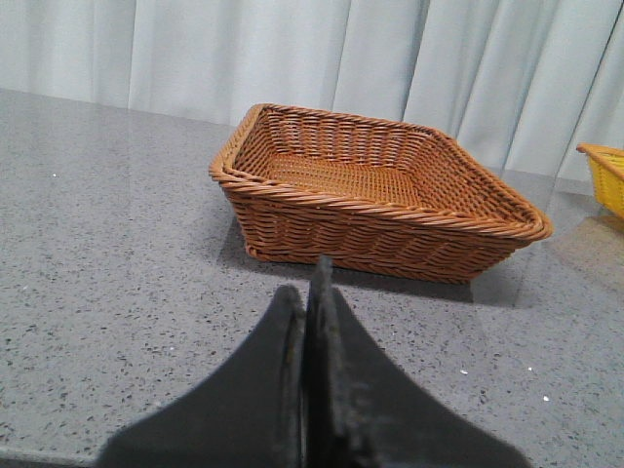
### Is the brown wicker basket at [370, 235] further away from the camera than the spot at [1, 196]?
No

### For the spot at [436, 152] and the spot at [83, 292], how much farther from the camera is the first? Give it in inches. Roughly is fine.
11 in

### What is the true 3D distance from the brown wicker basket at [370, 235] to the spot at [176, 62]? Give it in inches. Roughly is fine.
21 in

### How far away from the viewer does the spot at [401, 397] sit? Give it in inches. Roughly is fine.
3 in

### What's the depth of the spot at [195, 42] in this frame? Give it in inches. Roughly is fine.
28 in

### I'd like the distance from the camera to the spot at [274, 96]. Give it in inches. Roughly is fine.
30 in

